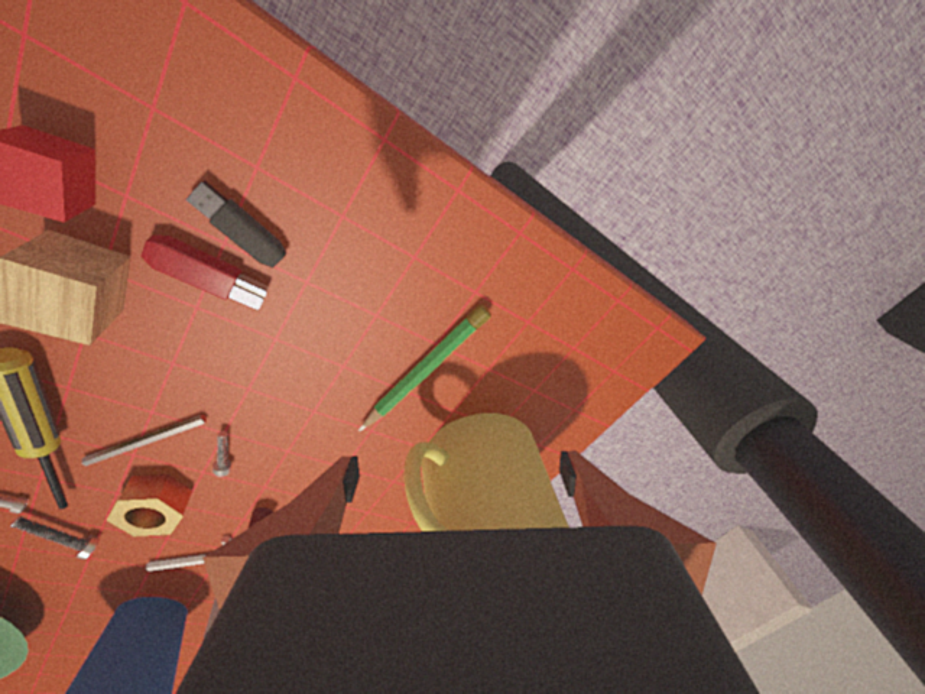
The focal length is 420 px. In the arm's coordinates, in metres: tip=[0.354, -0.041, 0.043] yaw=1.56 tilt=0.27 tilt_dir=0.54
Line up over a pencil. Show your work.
Pencil: pixel (429, 363)
Spot straight below the gripper: (427, 306)
Gap right in the picture ≈ -0.002 m
Gap up in the picture ≈ -0.035 m
Picture right, in the arm's axes = (cos(yaw), sin(yaw)) = (cos(1.56), sin(1.56)) = (0.011, 1.000)
Picture up, in the arm's axes = (-sin(yaw), cos(yaw)) = (-1.000, 0.011)
Move = gap right * picture right + gap up * picture up = -0.002 * (0.011, 1.000) + (-0.035) * (-1.000, 0.011) = (0.035, -0.002) m
New position = tip + move = (0.354, -0.041) + (0.035, -0.002) = (0.389, -0.043) m
Distance to move = sqrt(0.035^2 + (-0.002)^2) = 0.035 m
Lined up before the move (within 0.02 m)? 0.035 >= 0.02, so no
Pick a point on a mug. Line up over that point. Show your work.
Mug: pixel (480, 477)
Spot straight below the gripper: (427, 306)
Gap right in the picture ≈ 0.022 m
Gap up in the picture ≈ -0.095 m
Picture right, in the arm's axes = (cos(yaw), sin(yaw)) = (cos(1.56), sin(1.56)) = (0.011, 1.000)
Picture up, in the arm's axes = (-sin(yaw), cos(yaw)) = (-1.000, 0.011)
Move = gap right * picture right + gap up * picture up = 0.022 * (0.011, 1.000) + (-0.095) * (-1.000, 0.011) = (0.095, 0.021) m
New position = tip + move = (0.354, -0.041) + (0.095, 0.021) = (0.449, -0.020) m
Distance to move = sqrt(0.095^2 + 0.021^2) = 0.097 m
Lined up before the move (within 0.02 m)? 0.097 >= 0.02, so no
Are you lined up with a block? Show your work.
Block: pixel (45, 174)
Spot straight below the gripper: (427, 306)
Gap right in the picture ≈ -0.144 m
Gap up in the picture ≈ 0.087 m
Picture right, in the arm's axes = (cos(yaw), sin(yaw)) = (cos(1.56), sin(1.56)) = (0.011, 1.000)
Picture up, in the arm's axes = (-sin(yaw), cos(yaw)) = (-1.000, 0.011)
Move = gap right * picture right + gap up * picture up = -0.144 * (0.011, 1.000) + 0.087 * (-1.000, 0.011) = (-0.089, -0.143) m
New position = tip + move = (0.354, -0.041) + (-0.089, -0.143) = (0.265, -0.184) m
Distance to move = sqrt((-0.089)^2 + (-0.143)^2) = 0.168 m
Lined up (within 0.02 m)? 0.168 >= 0.02, so no
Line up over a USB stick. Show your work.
USB stick: pixel (237, 224)
Spot straight below the gripper: (427, 306)
Gap right in the picture ≈ -0.087 m
Gap up in the picture ≈ 0.058 m
Picture right, in the arm's axes = (cos(yaw), sin(yaw)) = (cos(1.56), sin(1.56)) = (0.011, 1.000)
Picture up, in the arm's axes = (-sin(yaw), cos(yaw)) = (-1.000, 0.011)
Move = gap right * picture right + gap up * picture up = -0.087 * (0.011, 1.000) + 0.058 * (-1.000, 0.011) = (-0.059, -0.086) m
New position = tip + move = (0.354, -0.041) + (-0.059, -0.086) = (0.295, -0.127) m
Distance to move = sqrt((-0.059)^2 + (-0.086)^2) = 0.104 m
Lined up before the move (within 0.02 m)? 0.104 >= 0.02, so no
